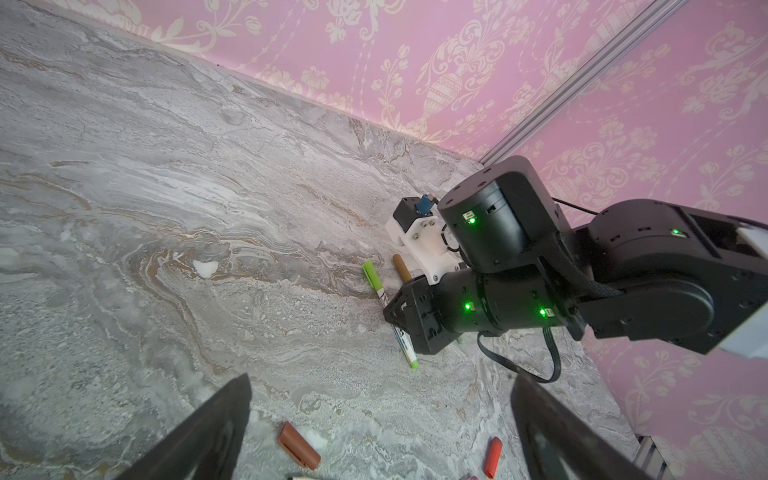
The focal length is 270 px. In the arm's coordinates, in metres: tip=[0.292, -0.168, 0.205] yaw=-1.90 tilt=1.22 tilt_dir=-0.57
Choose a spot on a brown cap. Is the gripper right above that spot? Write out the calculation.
Brown cap: at (292, 441)
Going straight down, the gripper lands at: (251, 434)
Offset right in the image ~ 0.032 m
Offset up in the image ~ -0.004 m
Image right, in the arm's axes = (cos(yaw), sin(yaw)) = (cos(-1.90), sin(-1.90)) = (-0.323, -0.946)
Image up, in the arm's axes = (-sin(yaw), cos(yaw)) = (0.946, -0.323)
Move = offset right * image right + offset up * image up = 0.032 * (-0.323, -0.946) + (-0.004) * (0.946, -0.323) = (-0.014, -0.029) m
Goal = tip + move = (0.292, -0.168) + (-0.014, -0.029) = (0.278, -0.197) m
Distance to move = sqrt((-0.014)**2 + (-0.029)**2) = 0.032 m
Lined up (within 0.02 m)? 0.032 >= 0.02, so no
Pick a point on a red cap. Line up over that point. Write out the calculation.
Red cap: at (494, 452)
Going straight down, the gripper lands at: (251, 434)
Offset right in the image ~ 0.286 m
Offset up in the image ~ -0.007 m
Image right, in the arm's axes = (cos(yaw), sin(yaw)) = (cos(-1.90), sin(-1.90)) = (-0.323, -0.946)
Image up, in the arm's axes = (-sin(yaw), cos(yaw)) = (0.946, -0.323)
Move = offset right * image right + offset up * image up = 0.286 * (-0.323, -0.946) + (-0.007) * (0.946, -0.323) = (-0.099, -0.268) m
Goal = tip + move = (0.292, -0.168) + (-0.099, -0.268) = (0.193, -0.436) m
Distance to move = sqrt((-0.099)**2 + (-0.268)**2) = 0.286 m
Lined up to begin with (within 0.02 m)? 0.286 >= 0.02, so no
